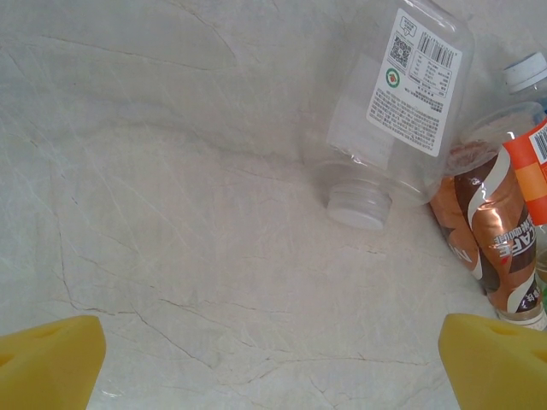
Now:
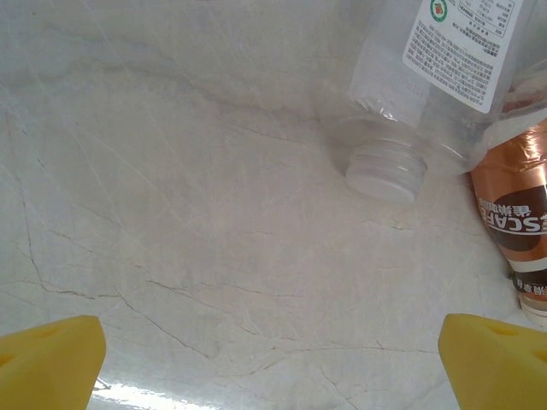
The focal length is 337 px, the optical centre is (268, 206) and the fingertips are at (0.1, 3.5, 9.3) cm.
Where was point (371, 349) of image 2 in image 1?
[354, 360]
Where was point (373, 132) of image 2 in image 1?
[347, 173]
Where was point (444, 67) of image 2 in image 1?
[400, 122]
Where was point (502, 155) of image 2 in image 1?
[455, 189]
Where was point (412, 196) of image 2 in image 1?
[381, 225]
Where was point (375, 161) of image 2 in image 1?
[349, 197]
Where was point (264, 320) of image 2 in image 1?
[259, 334]
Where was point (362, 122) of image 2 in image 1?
[337, 165]
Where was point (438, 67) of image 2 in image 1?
[395, 121]
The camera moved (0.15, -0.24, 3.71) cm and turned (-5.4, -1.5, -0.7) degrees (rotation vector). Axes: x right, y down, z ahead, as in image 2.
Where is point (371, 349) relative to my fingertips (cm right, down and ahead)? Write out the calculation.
Same point in image 1: (354, 360)
Lens distortion: small
Without the rotation = (354, 360) rotated by (5.4, 1.5, 0.7) degrees = (358, 325)
Shift in y = 325 − 349 = -24 px
Pixels from centre = 325 − 206 = 119 px
Depth = (focal length × move down − pixels from centre × move ahead) / shift = (337 × (-0.24) − 119 × 3.71) / (-24) = (-80.88 − 441.49) / (-24) = -522.37 / (-24) = 21.8 cm
Right of the camera ≈ 6.7 cm
Down from the camera ≈ 9.4 cm
From the fingertips = (right, down, depth) − fingertips = (6.7, 9.4, 21.8) − (0.1, 3.5, 9.3) = (6.6, 5.9, 12.5) cm
If I closed now, would that point be between the fingertips? no
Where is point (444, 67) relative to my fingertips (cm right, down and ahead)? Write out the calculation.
Same point in image 1: (400, 122)
Lens distortion: small
Without the rotation = (400, 122) rotated by (5.4, 1.5, 0.7) degrees = (416, 88)
Shift in x = 416 − 444 = -28 px
Pixels from centre = 416 − 268 = 148 px
Depth = (focal length × move right − pixels from centre × move ahead) / shift = (337 × 0.15 − 148 × 3.71) / (-28) = (50.55 − 549.08) / (-28) = -498.53 / (-28) = 17.8 cm
Right of the camera = (x − centre x) × depth / focal length = (444 − 268) × 17.8 / 337 = 9.3 cm
Down from the camera = (y − centre y) × depth / focal length = (67 − 206) × 17.8 / 337 = -7.3 cm
From the fingertips = (right, down, depth) − fingertips = (9.3, -7.3, 17.8) − (0.1, 3.5, 9.3) = (9.2, -10.8, 8.5) cm
If I closed now, would that point be between the fingertips? no
